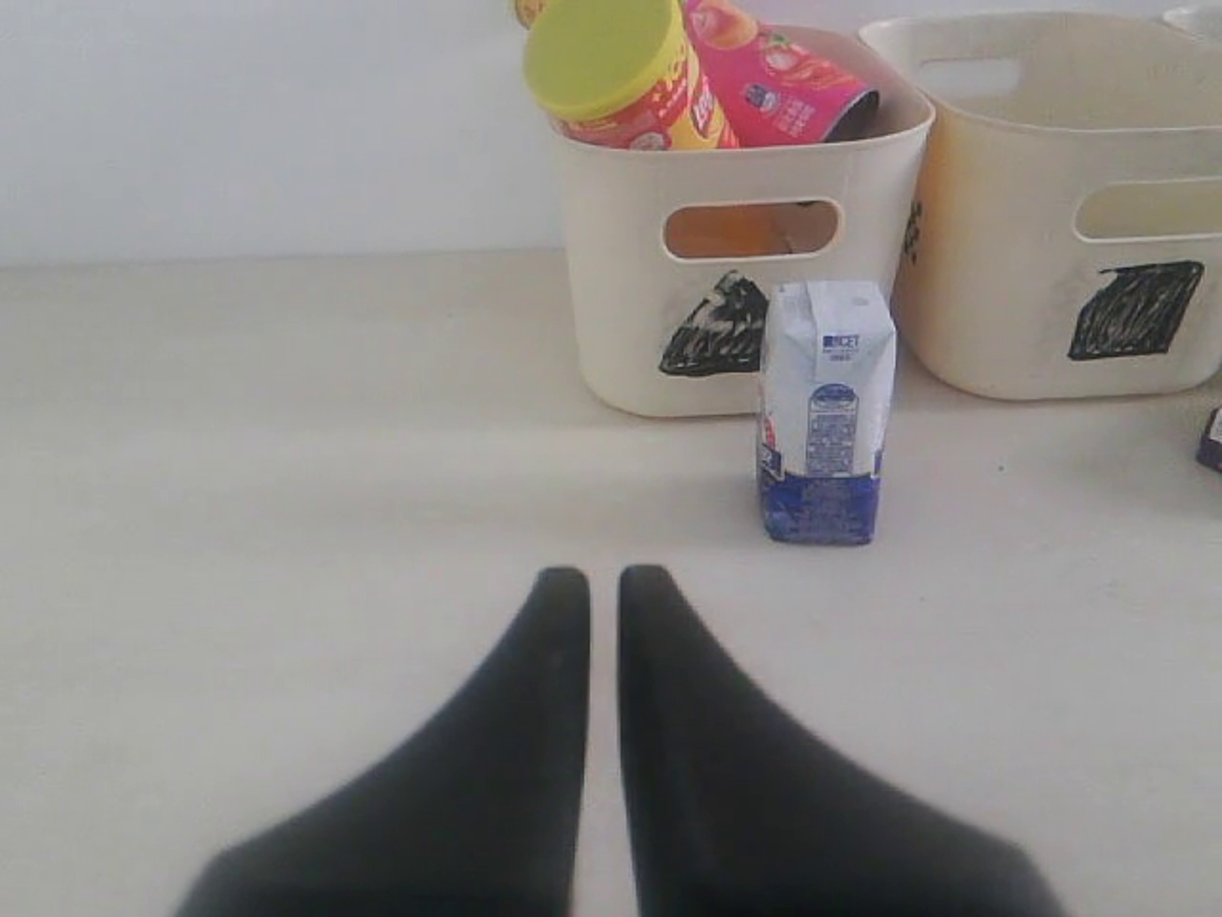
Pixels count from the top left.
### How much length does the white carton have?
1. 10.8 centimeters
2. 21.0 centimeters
1.

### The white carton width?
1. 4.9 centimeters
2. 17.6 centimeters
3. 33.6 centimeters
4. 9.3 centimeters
1.

